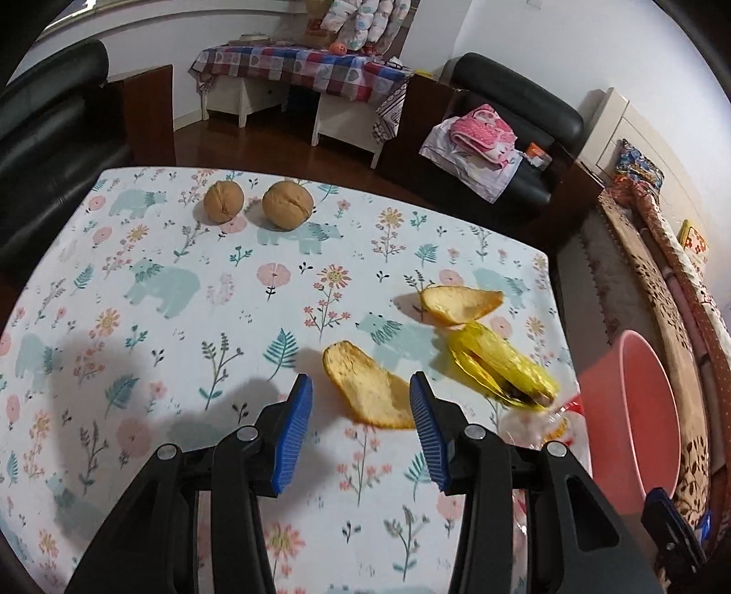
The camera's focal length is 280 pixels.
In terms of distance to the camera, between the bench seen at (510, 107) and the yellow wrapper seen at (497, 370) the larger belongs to the bench.
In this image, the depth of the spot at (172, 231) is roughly 18.2 centimetres.
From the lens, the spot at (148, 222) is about 18.1 centimetres away.
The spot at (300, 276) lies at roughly 19.0 centimetres from the camera.
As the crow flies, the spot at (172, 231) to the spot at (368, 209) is 16.9 centimetres.
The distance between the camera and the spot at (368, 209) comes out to 23.9 centimetres.
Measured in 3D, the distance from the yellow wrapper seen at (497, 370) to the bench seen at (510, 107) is 159.7 centimetres.
